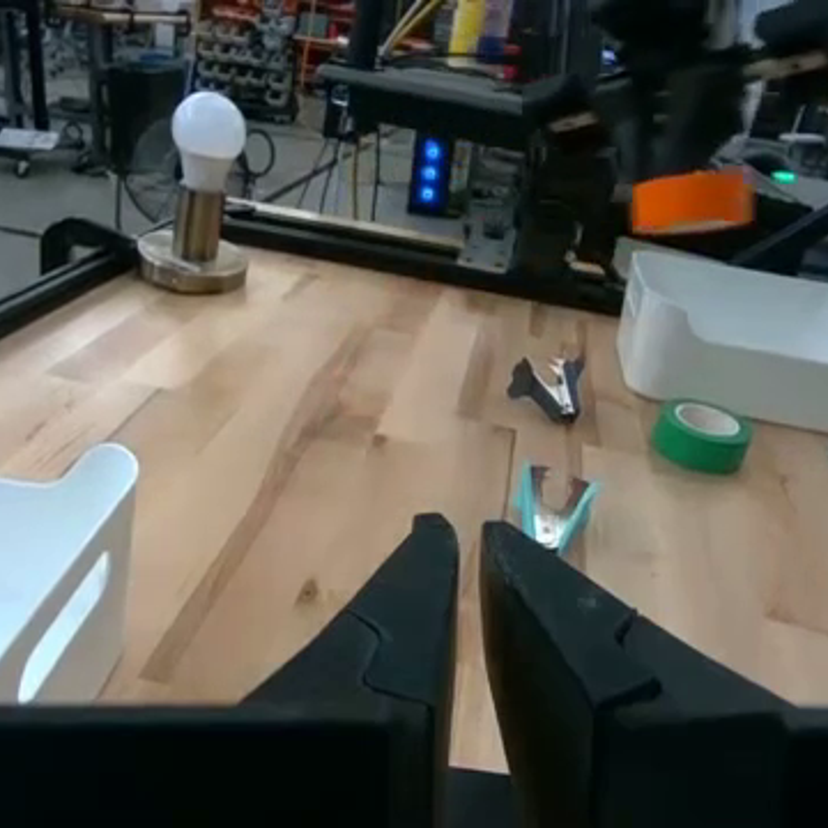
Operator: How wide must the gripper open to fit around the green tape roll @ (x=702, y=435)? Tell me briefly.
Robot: The green tape roll @ (x=702, y=435) measures 6.0 cm across.
